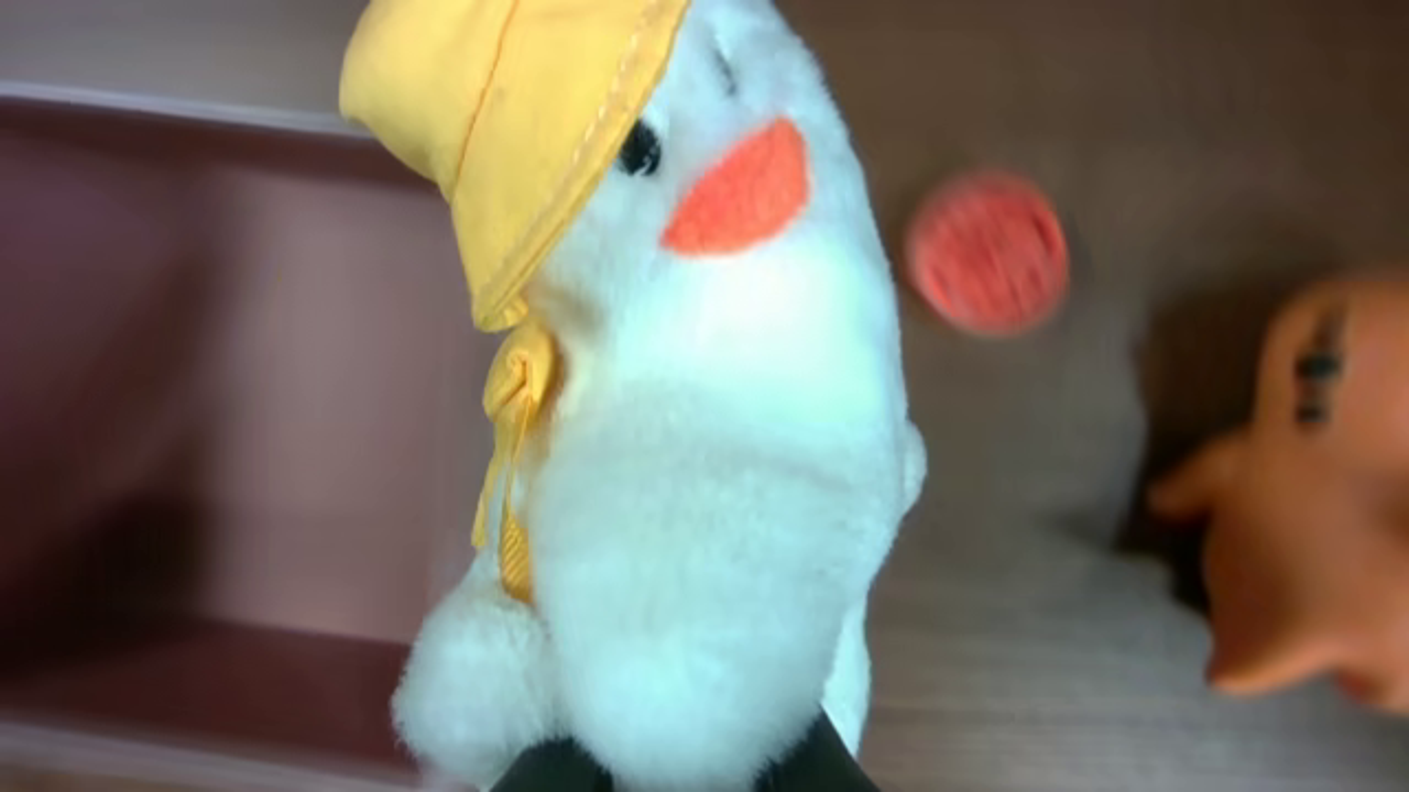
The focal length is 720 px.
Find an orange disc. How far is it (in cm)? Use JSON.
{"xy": [985, 245], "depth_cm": 24.1}
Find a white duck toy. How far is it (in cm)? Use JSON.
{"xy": [676, 377], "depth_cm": 7.3}
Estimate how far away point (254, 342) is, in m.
0.273
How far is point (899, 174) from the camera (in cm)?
26.0
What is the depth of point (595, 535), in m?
0.070
